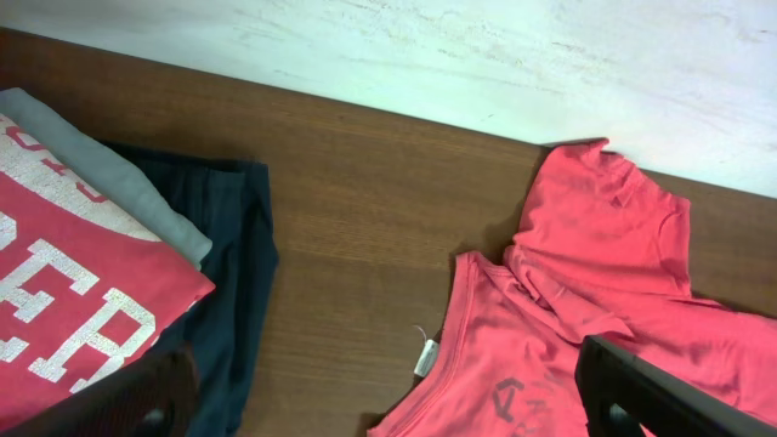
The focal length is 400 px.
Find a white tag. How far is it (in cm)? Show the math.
Location: (427, 358)
Opposite edges: (419, 376), (434, 343)
Size in the image = √((434 − 419)² + (376 − 343)²) = 36 px
Physical size ≈ 3.1 cm
Depth = focal length × physical size / size in the image = 400 × 3.1 / 36 = 34.4 cm
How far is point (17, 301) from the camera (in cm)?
18.6
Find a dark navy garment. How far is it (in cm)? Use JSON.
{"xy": [214, 192], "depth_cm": 28.6}
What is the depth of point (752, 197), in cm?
47.8
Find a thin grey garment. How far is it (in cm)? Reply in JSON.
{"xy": [103, 169], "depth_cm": 24.5}
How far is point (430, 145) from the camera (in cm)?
38.8
